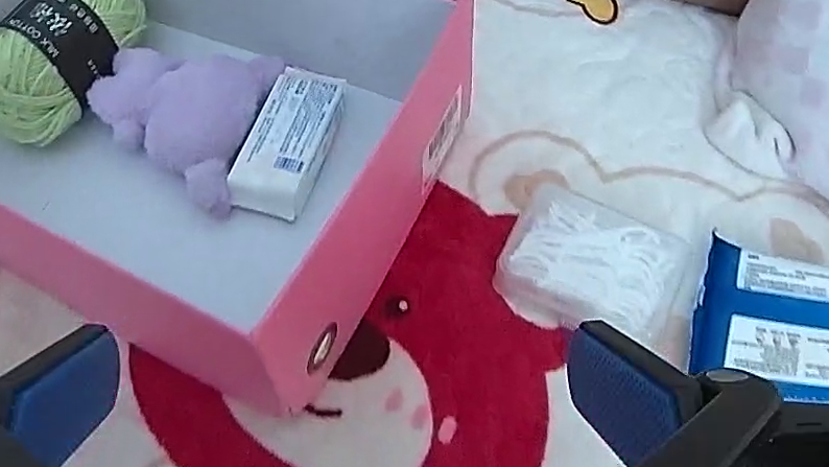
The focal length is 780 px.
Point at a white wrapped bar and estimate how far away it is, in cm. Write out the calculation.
Position in the image: (292, 141)
Endpoints: (255, 212), (319, 74)
Size in pixels = √((319 − 255)² + (212 − 74)²) = 152 px
True size ≈ 8.6 cm
Distance = focal length × true size ÷ size in pixels = 780 × 8.6 ÷ 152 = 44.1 cm
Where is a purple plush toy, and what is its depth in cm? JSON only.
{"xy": [183, 104], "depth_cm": 42.6}
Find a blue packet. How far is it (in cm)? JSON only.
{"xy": [799, 320], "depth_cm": 33.2}
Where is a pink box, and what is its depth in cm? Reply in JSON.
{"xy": [100, 260], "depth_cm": 28.2}
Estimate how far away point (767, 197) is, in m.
0.39
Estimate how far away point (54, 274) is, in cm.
34.0
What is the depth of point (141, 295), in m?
0.29
